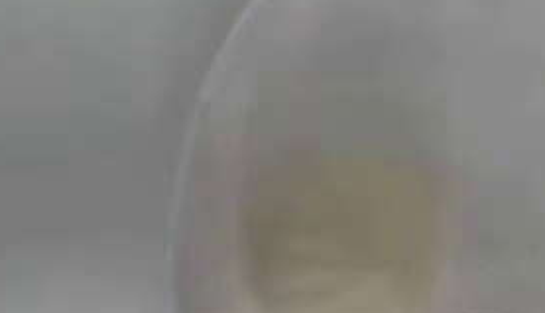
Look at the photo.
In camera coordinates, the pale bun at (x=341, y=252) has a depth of 26.8cm.
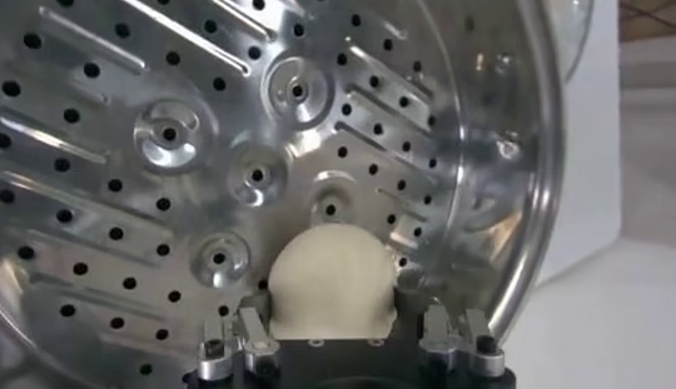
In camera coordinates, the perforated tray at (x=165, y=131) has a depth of 20.6cm.
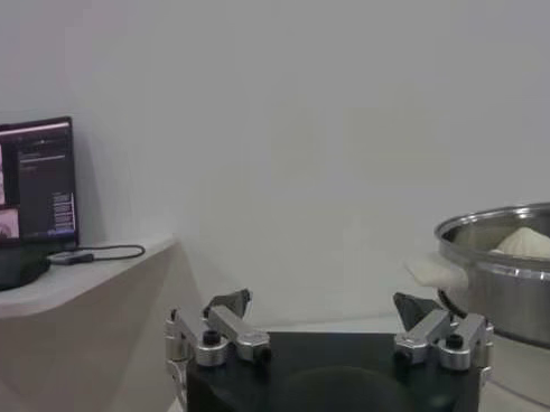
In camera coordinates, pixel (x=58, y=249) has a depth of 71.5cm.
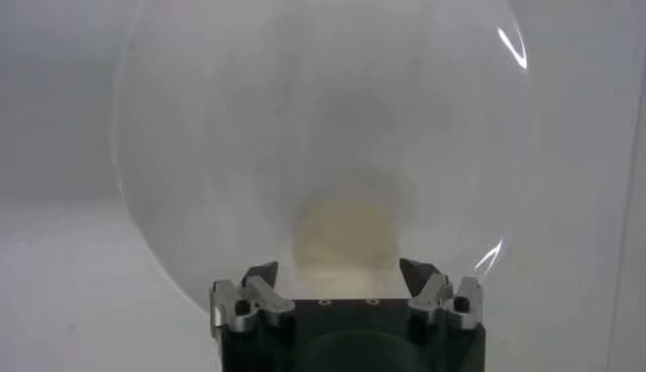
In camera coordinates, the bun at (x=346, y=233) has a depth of 26.1cm.
